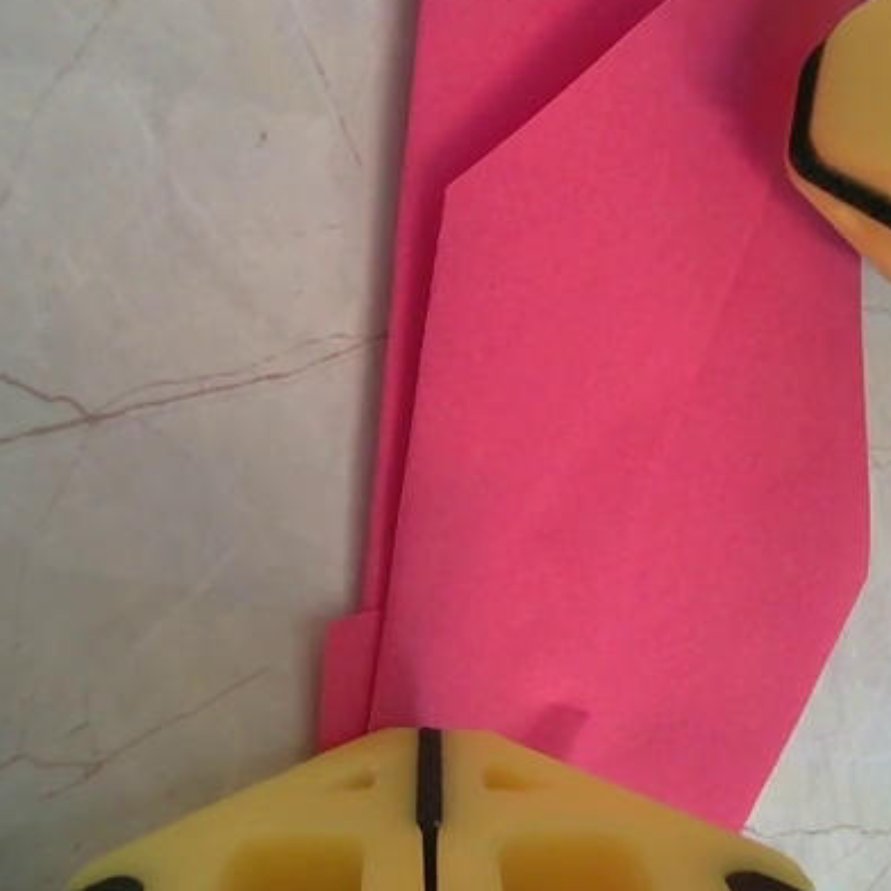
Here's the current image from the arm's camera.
- How far off are the gripper fingertips from the paper at (619, 542), in metres?
- Looks like 0.04 meters.
